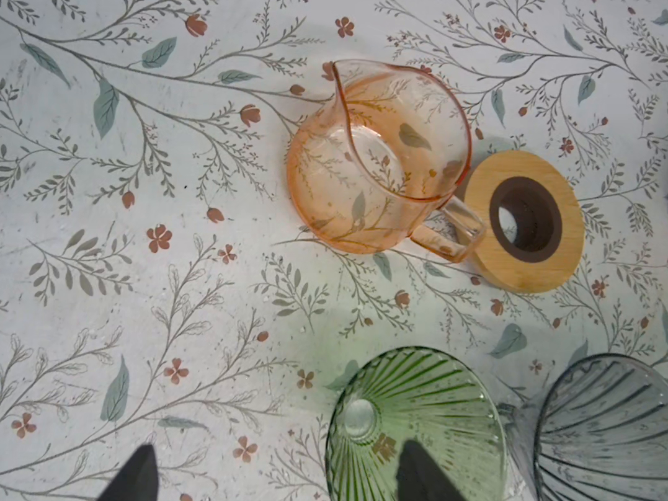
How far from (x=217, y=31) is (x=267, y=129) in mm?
79

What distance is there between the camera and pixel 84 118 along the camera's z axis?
25.3 centimetres

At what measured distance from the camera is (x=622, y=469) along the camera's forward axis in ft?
0.945

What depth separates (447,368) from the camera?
9.19 inches

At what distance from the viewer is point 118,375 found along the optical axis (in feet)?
0.792

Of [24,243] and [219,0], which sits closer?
[24,243]

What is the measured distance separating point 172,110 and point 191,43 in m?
0.052

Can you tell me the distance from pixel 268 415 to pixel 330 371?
4.9cm

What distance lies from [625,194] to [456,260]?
0.722 ft

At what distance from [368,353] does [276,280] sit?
3.11 inches

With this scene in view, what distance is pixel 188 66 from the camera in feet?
0.927

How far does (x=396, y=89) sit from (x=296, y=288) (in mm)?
135

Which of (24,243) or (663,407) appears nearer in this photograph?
(24,243)

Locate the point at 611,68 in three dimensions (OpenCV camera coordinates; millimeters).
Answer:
(252, -159, 419)

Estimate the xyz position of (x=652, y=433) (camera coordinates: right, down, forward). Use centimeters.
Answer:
(18.2, 9.8, 27.7)

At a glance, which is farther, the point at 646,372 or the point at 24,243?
the point at 646,372

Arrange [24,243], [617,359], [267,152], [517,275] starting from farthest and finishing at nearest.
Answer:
[517,275] → [267,152] → [617,359] → [24,243]

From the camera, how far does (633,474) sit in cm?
28.2

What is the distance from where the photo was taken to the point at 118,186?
25.6cm

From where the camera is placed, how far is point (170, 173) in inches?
10.55

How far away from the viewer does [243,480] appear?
25.8 cm

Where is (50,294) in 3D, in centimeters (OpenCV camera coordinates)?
(-17.3, 2.5, 23.4)

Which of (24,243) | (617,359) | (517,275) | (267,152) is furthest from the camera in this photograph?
(517,275)
